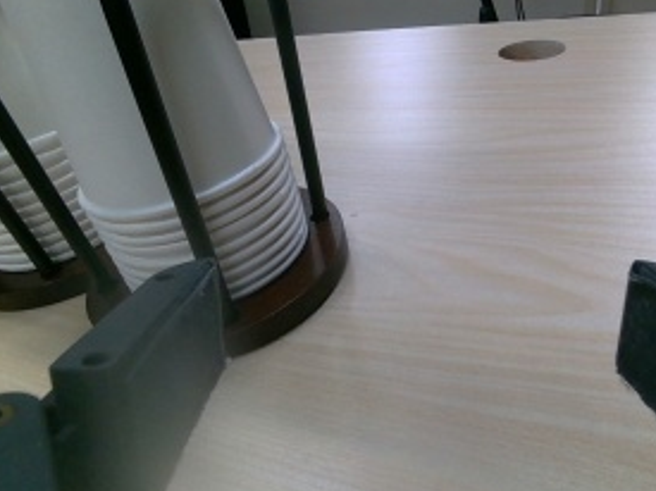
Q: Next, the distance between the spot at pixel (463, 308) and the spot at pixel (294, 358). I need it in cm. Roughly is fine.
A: 6 cm
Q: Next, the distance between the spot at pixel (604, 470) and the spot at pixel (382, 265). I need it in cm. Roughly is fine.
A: 11 cm
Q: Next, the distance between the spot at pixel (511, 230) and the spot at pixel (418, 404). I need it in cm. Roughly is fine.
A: 9 cm
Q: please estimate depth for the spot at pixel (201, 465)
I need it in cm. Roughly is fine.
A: 15 cm
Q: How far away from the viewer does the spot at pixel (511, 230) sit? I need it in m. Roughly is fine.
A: 0.21 m
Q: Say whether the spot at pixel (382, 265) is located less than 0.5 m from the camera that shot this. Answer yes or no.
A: yes
